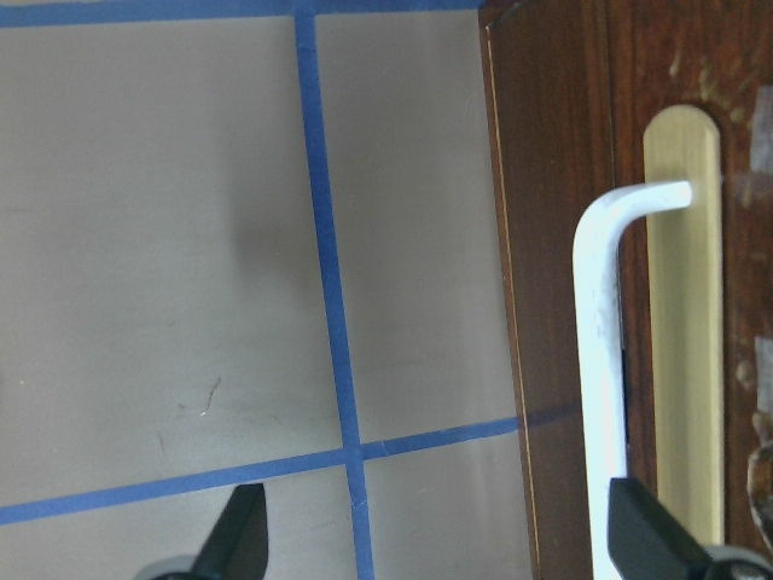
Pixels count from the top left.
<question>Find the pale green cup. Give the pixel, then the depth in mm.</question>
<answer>No pale green cup in view, so I can't say.</answer>
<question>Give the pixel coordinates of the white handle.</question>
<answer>(602, 363)</answer>
